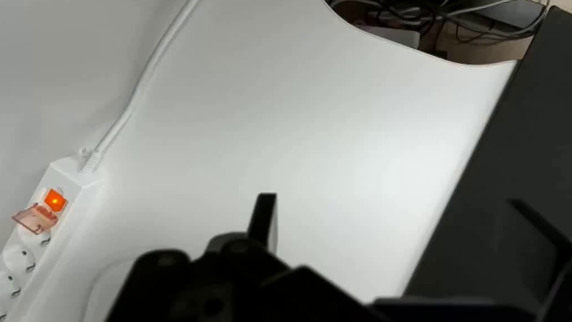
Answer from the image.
Compute the depth of the switch in camera coordinates. In mm, please. Roughly is fine. Answer: 480
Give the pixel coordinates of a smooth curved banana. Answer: no smooth curved banana in view
